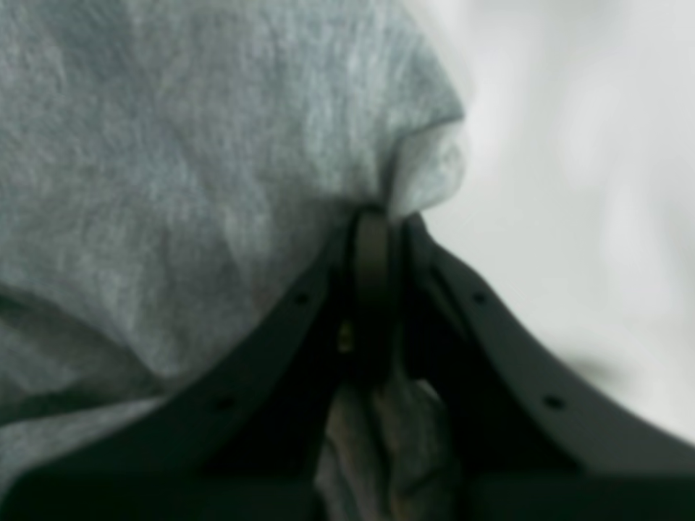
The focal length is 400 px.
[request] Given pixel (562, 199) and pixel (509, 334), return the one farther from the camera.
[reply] pixel (562, 199)
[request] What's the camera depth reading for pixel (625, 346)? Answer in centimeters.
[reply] 10.0
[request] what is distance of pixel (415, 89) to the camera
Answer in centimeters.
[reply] 10.5
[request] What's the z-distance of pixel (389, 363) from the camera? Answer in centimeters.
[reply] 9.9
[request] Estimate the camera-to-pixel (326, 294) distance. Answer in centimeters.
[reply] 8.8
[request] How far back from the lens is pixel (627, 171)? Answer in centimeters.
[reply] 10.1
